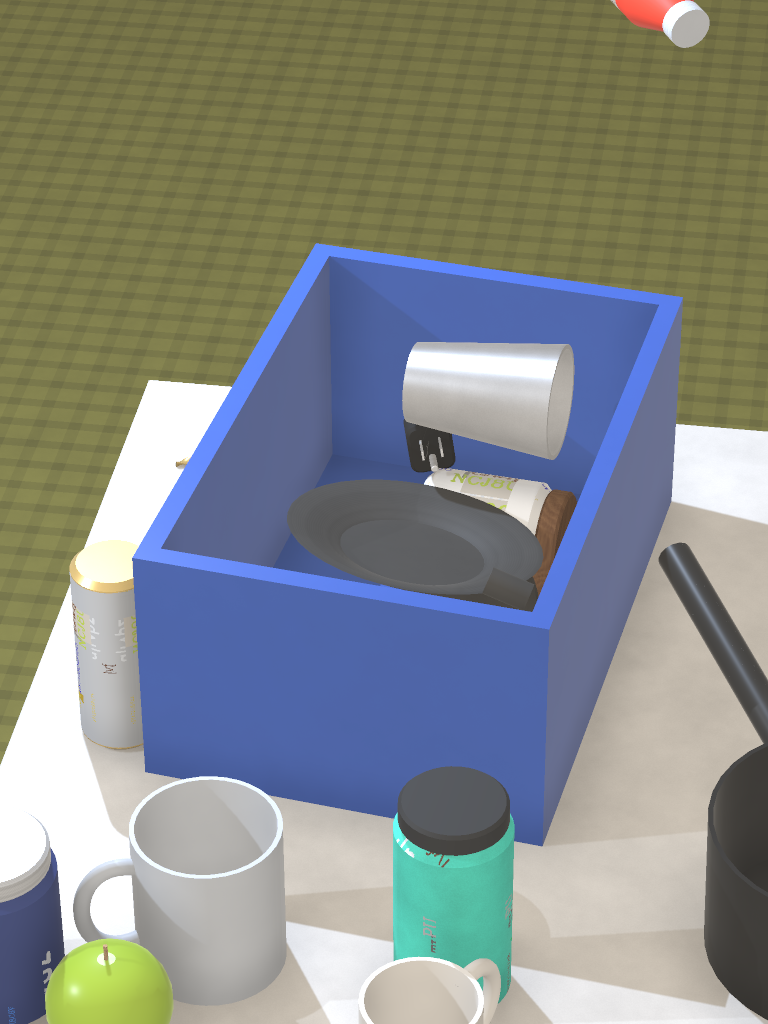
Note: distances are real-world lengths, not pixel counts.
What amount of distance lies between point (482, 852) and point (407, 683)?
0.177 metres

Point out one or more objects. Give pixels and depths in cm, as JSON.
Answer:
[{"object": "plug", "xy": [428, 448], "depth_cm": 221.3}, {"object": "cup", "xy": [492, 392], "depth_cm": 214.7}]

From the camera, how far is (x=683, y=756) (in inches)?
83.32

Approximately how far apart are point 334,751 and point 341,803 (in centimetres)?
4.2

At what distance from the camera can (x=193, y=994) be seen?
1.932 m

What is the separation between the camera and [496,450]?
2.343 metres

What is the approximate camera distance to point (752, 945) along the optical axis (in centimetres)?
190.1

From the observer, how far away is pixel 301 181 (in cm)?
395.7

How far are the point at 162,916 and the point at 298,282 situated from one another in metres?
0.532

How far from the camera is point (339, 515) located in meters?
2.147

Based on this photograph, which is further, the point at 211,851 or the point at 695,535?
the point at 695,535

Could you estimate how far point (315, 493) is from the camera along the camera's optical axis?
2156 millimetres

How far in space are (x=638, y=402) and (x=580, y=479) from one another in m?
0.204

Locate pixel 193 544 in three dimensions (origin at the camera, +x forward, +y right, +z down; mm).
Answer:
(2081, -120, 20)

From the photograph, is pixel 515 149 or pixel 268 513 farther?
pixel 515 149

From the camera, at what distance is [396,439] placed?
7.751 feet

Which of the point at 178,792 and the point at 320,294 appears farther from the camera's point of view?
the point at 320,294

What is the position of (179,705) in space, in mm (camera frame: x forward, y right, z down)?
(2065, -127, 121)
